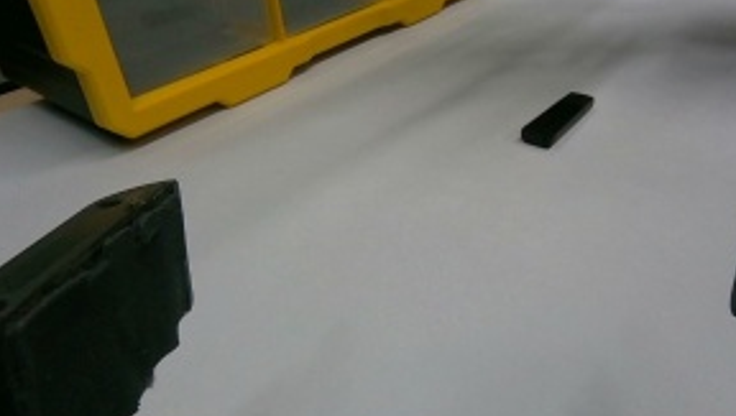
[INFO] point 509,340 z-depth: 19.1 centimetres.
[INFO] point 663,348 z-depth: 18.1 centimetres.
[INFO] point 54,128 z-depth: 36.3 centimetres.
